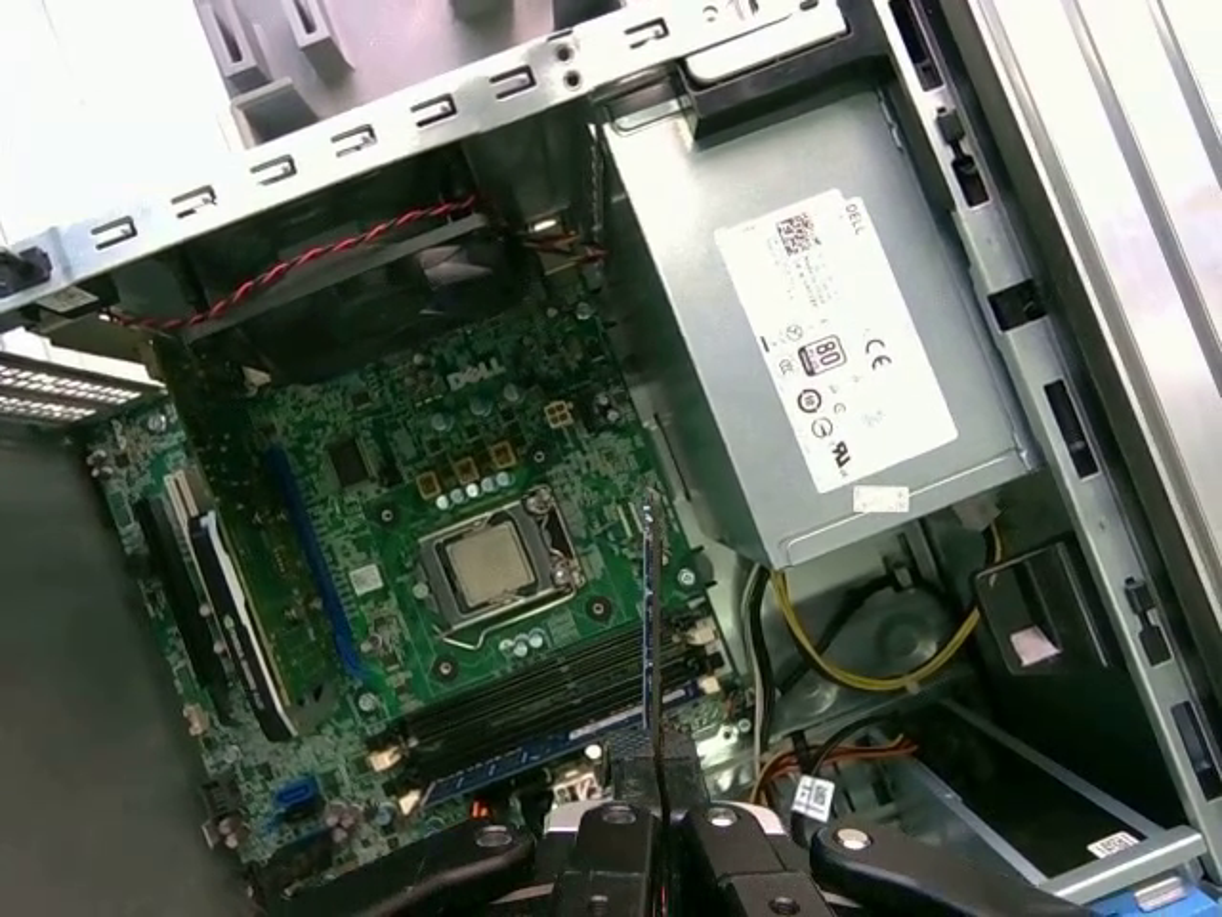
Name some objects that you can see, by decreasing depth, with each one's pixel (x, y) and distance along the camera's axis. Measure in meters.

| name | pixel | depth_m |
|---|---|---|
| green expansion card | [380, 597] | 0.347 |
| yellow cable | [907, 681] | 0.306 |
| red twisted cable | [275, 274] | 0.202 |

